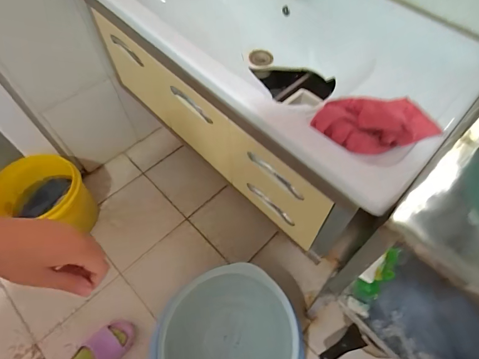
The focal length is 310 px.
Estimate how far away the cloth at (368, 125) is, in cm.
54.0
